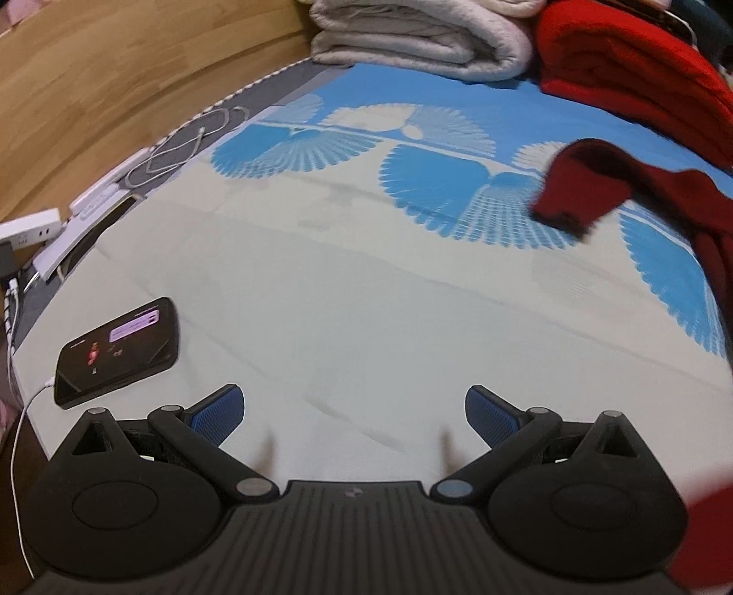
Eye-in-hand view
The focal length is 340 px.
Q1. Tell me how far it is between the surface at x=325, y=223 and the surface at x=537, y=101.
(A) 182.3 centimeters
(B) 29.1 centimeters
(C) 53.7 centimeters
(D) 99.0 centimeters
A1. (C)

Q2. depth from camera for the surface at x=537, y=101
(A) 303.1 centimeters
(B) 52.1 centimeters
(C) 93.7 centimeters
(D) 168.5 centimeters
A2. (B)

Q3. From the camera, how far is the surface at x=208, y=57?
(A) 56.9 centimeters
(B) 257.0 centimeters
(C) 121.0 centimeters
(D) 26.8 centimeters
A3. (A)

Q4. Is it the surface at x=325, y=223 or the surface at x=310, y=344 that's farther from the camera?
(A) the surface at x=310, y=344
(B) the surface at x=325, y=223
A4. (B)

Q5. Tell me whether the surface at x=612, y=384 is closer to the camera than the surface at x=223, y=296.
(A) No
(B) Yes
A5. (B)

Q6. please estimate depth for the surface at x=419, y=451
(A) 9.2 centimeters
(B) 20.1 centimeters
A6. (B)

